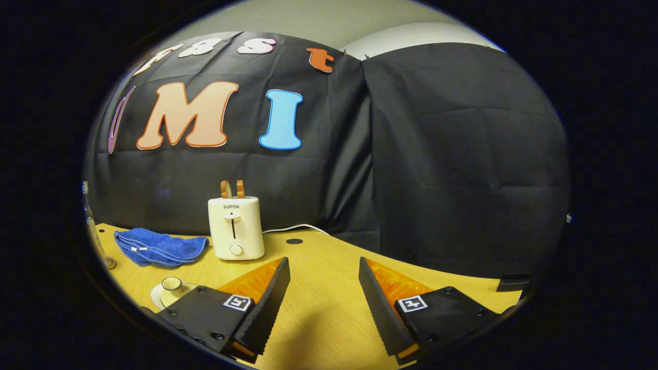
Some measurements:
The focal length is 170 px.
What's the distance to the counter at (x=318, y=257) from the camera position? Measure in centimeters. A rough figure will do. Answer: 40 cm
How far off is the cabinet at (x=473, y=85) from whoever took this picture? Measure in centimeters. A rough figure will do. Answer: No cabinet in view, so I can't say.
